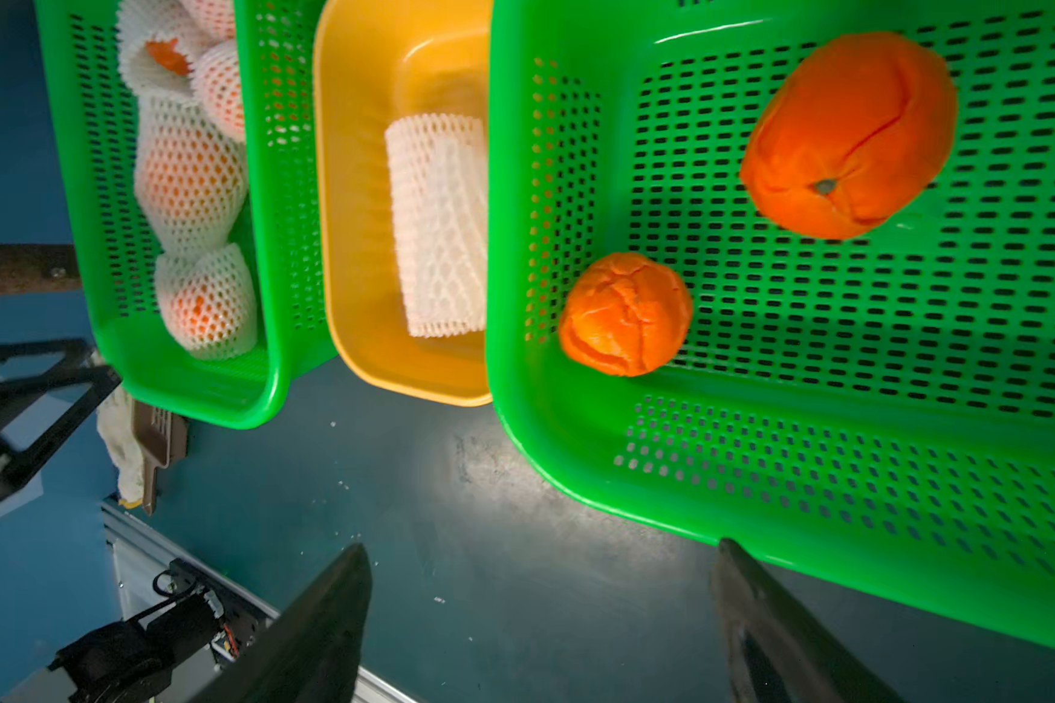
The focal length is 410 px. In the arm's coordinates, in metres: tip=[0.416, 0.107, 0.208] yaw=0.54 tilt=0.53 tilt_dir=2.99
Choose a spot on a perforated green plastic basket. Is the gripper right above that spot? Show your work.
Perforated green plastic basket: pixel (871, 424)
Going straight down, the gripper lands at: (648, 394)
Offset right in the picture ≈ 0.115 m
Offset up in the picture ≈ -0.007 m
Picture right, in the arm's axes = (cos(yaw), sin(yaw)) = (cos(0.54), sin(0.54)) = (0.858, 0.514)
Picture up, in the arm's axes = (-sin(yaw), cos(yaw)) = (-0.514, 0.858)
Move = offset right × picture right + offset up × picture up = 0.115 × (0.858, 0.514) + (-0.007) × (-0.514, 0.858) = (0.102, 0.053) m
Target = tip + move = (0.416, 0.107) + (0.102, 0.053) = (0.518, 0.160) m
Length of the move = √(0.102² + 0.053²) = 0.115 m
Lined up (within 0.02 m)? 0.115 ≥ 0.02, so no
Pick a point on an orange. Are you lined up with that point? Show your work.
Orange: pixel (625, 323)
Going straight down, the gripper lands at: (648, 394)
Offset right in the picture ≈ -0.006 m
Offset up in the picture ≈ 0.044 m
Picture right, in the arm's axes = (cos(yaw), sin(yaw)) = (cos(0.54), sin(0.54)) = (0.858, 0.514)
Picture up, in the arm's axes = (-sin(yaw), cos(yaw)) = (-0.514, 0.858)
Move = offset right × picture right + offset up × picture up = -0.006 × (0.858, 0.514) + 0.044 × (-0.514, 0.858) = (-0.028, 0.035) m
Target = tip + move = (0.416, 0.107) + (-0.028, 0.035) = (0.388, 0.142) m
Length of the move = √((-0.028)² + 0.035²) = 0.045 m
Lined up (within 0.02 m)? 0.045 ≥ 0.02, so no
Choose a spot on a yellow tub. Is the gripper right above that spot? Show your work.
Yellow tub: pixel (399, 54)
Going straight down, the gripper lands at: (648, 394)
Offset right in the picture ≈ -0.186 m
Offset up in the picture ≈ 0.217 m
Picture right, in the arm's axes = (cos(yaw), sin(yaw)) = (cos(0.54), sin(0.54)) = (0.858, 0.514)
Picture up, in the arm's axes = (-sin(yaw), cos(yaw)) = (-0.514, 0.858)
Move = offset right × picture right + offset up × picture up = -0.186 × (0.858, 0.514) + 0.217 × (-0.514, 0.858) = (-0.271, 0.091) m
Target = tip + move = (0.416, 0.107) + (-0.271, 0.091) = (0.145, 0.198) m
Length of the move = √((-0.271)² + 0.091²) = 0.286 m
Lined up (within 0.02 m)? 0.286 ≥ 0.02, so no
